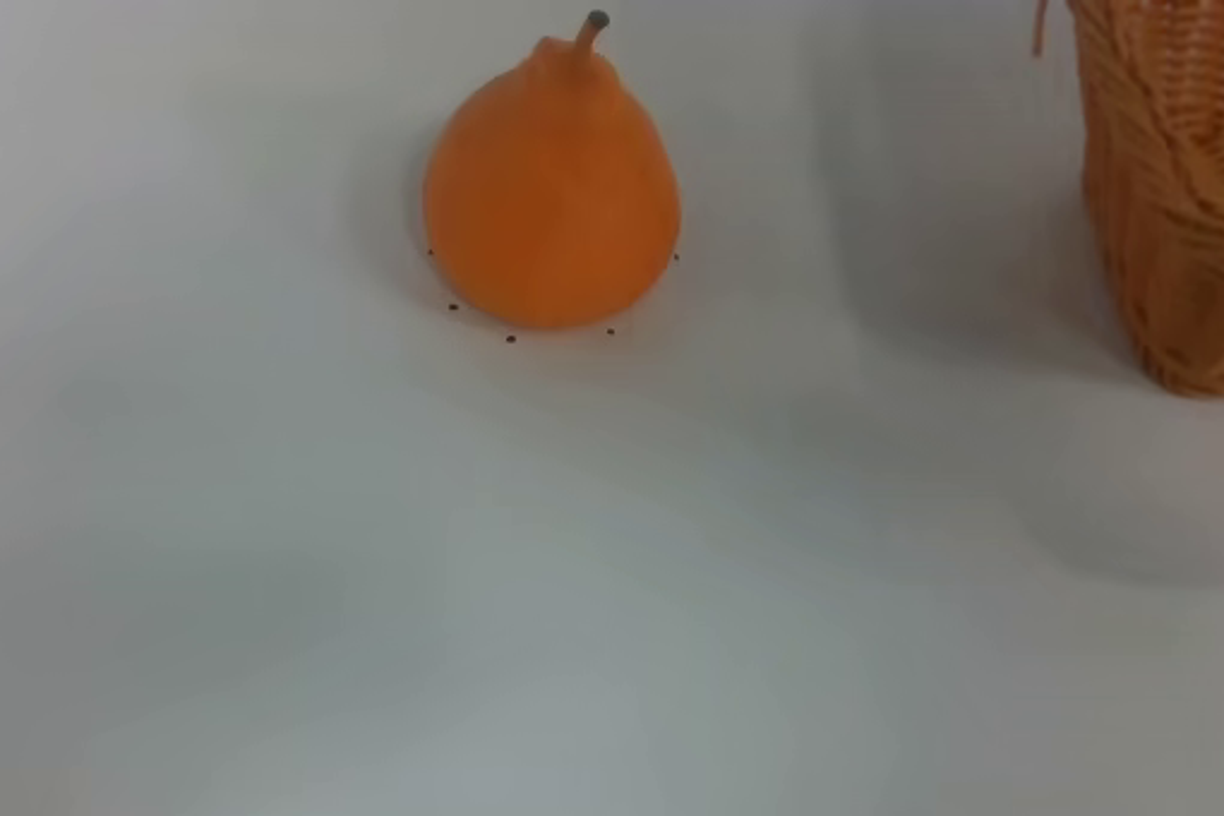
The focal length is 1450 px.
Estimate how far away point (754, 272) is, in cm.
50.4
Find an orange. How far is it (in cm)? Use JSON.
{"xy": [553, 202], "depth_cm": 44.5}
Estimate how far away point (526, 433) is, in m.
0.47
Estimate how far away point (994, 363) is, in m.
0.49
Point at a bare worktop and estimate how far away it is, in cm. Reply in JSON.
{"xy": [577, 651], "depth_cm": 42.4}
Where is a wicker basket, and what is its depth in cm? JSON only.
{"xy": [1201, 217], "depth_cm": 36.9}
